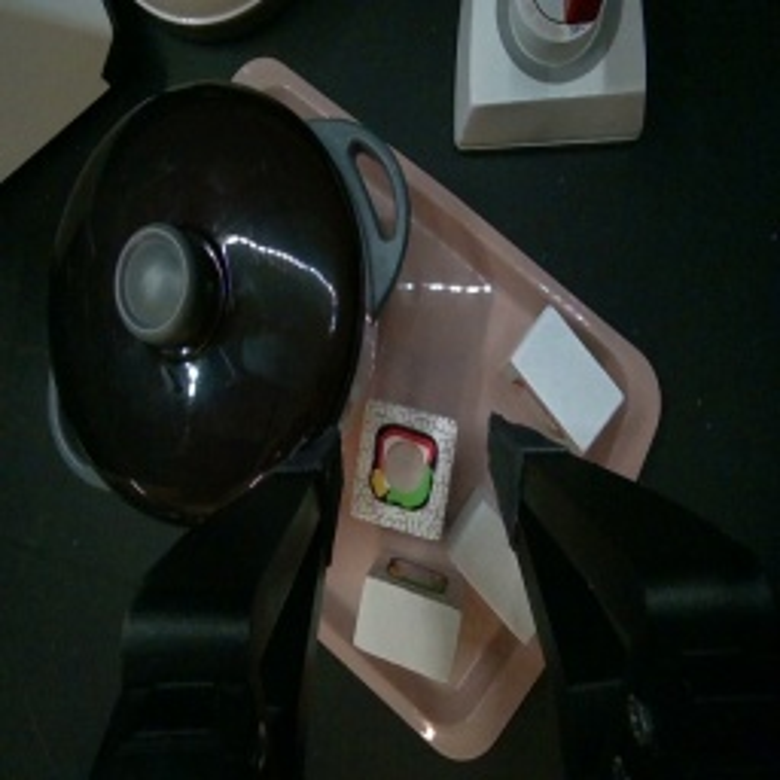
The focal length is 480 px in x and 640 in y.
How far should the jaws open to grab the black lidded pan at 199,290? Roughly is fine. 4 inches
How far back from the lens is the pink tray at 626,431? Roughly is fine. 8 inches
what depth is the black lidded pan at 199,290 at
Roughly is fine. 5 inches
